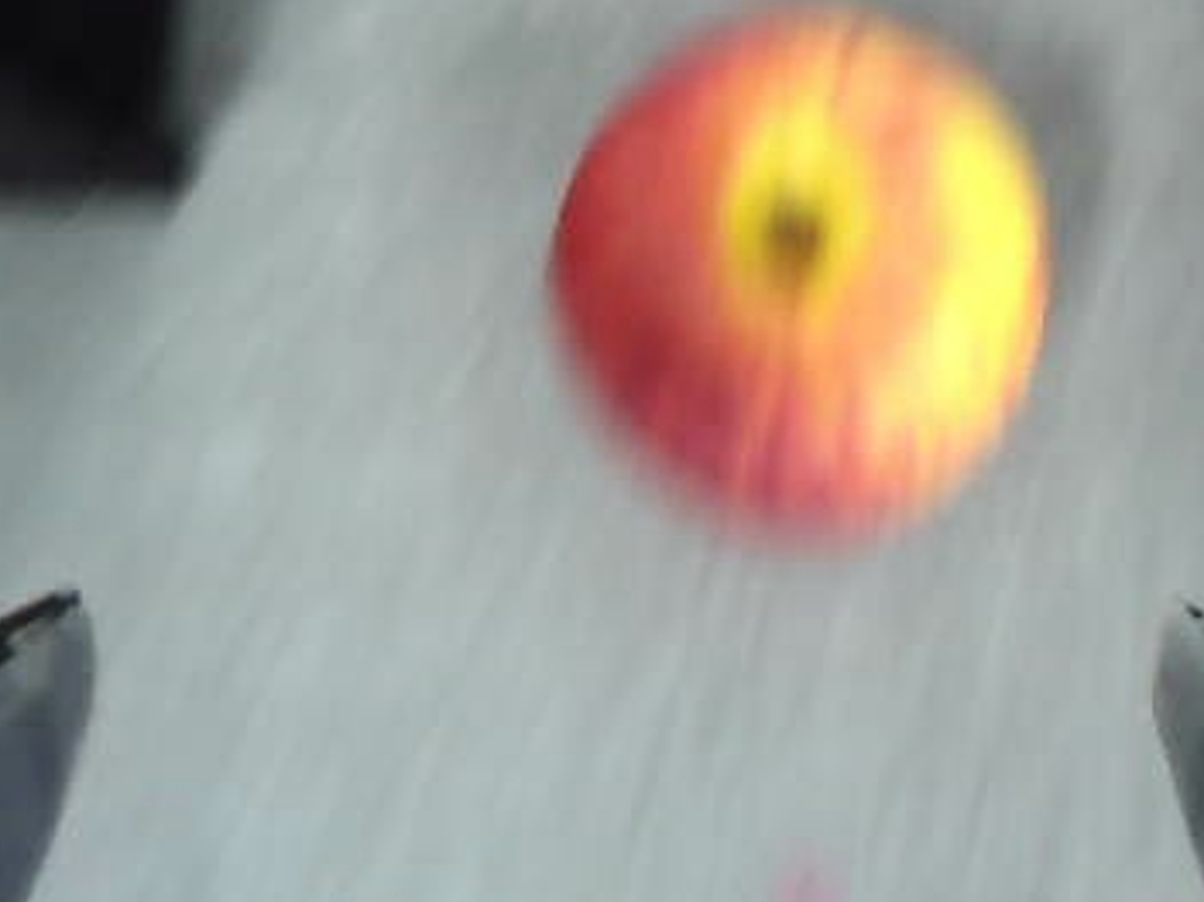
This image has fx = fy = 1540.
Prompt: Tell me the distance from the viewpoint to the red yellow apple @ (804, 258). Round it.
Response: about 0.21 metres

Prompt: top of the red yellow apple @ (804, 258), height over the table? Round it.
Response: about 0.06 metres

